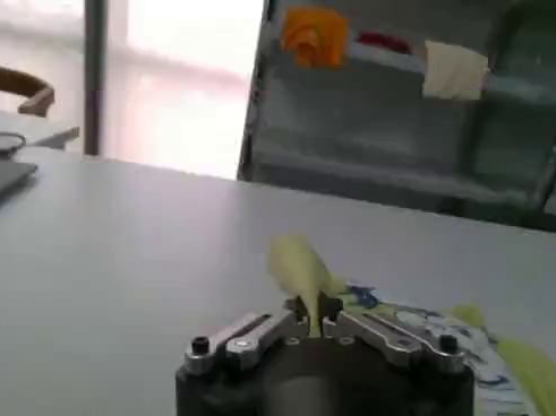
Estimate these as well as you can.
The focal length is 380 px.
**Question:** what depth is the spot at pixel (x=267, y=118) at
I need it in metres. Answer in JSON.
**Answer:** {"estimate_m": 1.50}

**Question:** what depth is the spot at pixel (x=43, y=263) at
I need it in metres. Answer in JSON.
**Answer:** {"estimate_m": 0.33}

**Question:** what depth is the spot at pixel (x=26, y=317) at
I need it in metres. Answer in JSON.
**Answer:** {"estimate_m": 0.27}

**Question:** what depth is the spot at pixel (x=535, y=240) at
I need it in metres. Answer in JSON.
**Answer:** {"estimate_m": 0.66}

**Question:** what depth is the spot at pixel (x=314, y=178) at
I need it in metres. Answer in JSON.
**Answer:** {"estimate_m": 1.56}

